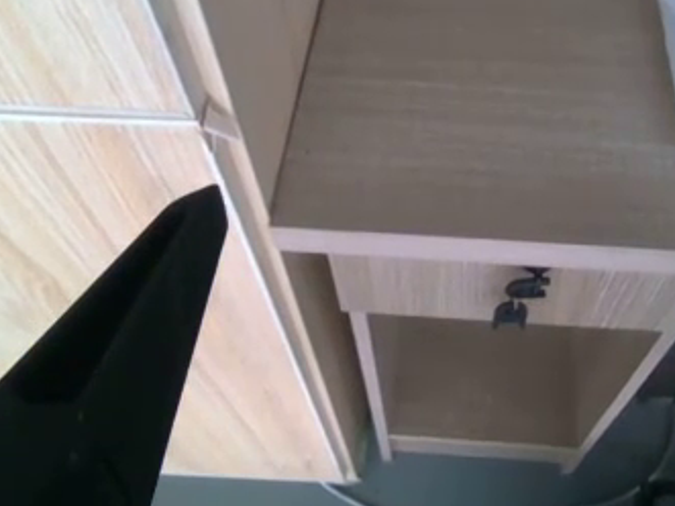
what is distance between the point at (x=211, y=447) and the point at (x=590, y=298)
Give it in centimeters.
51.4

what is distance between the point at (x=345, y=225) and the point at (x=276, y=423)
Give it in centimeters.
36.3

what is distance between the point at (x=221, y=449) and the point at (x=470, y=484)
Give it in centimeters.
36.8

Tell me how much more distant the point at (x=221, y=449) is than the point at (x=590, y=298). Give it in centimeters.
35.7

Camera-to-point at (x=276, y=423) range? Give it in centimeters.
71.4

Find the distance between the point at (x=345, y=225) and the camera. Give it in centimeters.
41.1

